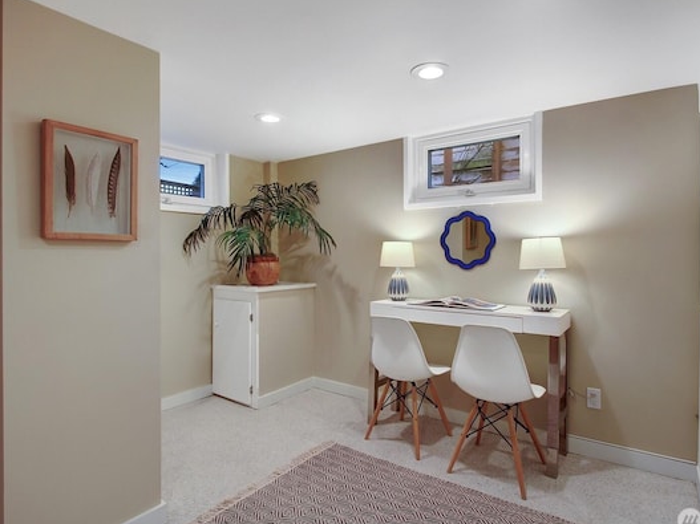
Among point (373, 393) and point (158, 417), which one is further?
point (373, 393)

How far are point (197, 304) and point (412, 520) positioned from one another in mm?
2545

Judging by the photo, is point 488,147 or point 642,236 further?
point 488,147

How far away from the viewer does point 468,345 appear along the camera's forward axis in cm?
223

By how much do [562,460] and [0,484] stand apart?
2.73 metres

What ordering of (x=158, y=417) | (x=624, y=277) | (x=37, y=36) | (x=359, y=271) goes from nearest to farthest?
1. (x=37, y=36)
2. (x=158, y=417)
3. (x=624, y=277)
4. (x=359, y=271)

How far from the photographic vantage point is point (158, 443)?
199 centimetres

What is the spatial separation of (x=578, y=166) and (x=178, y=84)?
243cm

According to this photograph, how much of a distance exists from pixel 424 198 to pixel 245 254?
60.7 inches

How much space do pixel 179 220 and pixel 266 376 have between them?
1514 mm

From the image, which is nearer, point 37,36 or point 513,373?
point 37,36

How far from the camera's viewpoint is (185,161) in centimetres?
369

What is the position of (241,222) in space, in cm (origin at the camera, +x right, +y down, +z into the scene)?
(-96, -36, 369)

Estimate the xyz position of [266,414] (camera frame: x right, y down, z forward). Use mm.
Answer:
(-652, 1205, 3286)

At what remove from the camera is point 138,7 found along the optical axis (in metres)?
1.60

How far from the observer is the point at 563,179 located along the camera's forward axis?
2.56 metres

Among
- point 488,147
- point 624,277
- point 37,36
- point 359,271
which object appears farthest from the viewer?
point 359,271

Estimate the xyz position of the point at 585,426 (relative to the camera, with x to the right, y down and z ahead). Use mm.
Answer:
(1479, 1033, 2485)

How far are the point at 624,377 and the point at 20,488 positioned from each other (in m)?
2.95

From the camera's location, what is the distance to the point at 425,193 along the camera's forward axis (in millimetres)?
3236

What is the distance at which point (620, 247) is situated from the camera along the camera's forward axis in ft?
7.73

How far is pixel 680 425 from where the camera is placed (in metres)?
2.19

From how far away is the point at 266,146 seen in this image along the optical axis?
11.8 ft
